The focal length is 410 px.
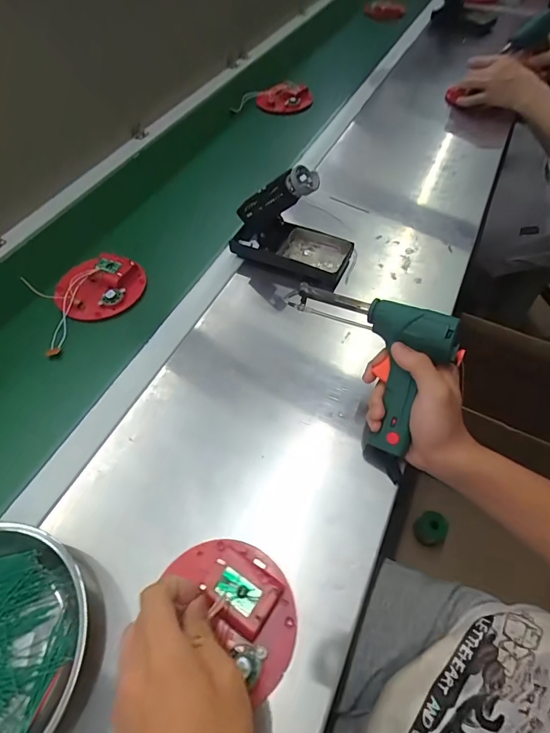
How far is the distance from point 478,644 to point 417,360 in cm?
27.8

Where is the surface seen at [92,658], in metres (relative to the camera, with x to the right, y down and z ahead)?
(-0.150, 0.241, 0.340)

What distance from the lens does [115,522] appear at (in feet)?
1.310

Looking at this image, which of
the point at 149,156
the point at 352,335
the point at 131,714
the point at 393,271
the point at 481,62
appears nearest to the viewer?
the point at 131,714

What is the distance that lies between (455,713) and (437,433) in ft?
0.830

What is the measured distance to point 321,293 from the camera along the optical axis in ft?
1.489

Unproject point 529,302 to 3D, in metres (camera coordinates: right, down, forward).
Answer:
(0.729, -0.182, 1.176)

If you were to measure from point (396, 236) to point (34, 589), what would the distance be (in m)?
0.632

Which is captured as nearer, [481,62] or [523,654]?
[523,654]

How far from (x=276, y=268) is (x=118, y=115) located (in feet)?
1.996

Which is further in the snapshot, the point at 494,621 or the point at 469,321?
the point at 469,321

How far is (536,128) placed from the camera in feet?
3.351

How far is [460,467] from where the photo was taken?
15.07 inches

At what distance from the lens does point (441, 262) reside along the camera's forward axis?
0.618 m

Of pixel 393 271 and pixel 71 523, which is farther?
pixel 393 271

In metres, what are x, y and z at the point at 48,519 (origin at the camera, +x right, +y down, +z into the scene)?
(-0.221, 0.150, 0.401)

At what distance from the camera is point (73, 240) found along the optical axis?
153.0cm

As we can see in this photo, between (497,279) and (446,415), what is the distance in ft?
2.696

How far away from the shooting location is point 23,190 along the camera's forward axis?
3.354ft

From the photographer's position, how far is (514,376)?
1141mm

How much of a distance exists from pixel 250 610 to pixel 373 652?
0.595ft

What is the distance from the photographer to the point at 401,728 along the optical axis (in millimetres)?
365

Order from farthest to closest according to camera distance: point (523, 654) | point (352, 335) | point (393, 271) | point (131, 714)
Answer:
point (393, 271) → point (352, 335) → point (523, 654) → point (131, 714)
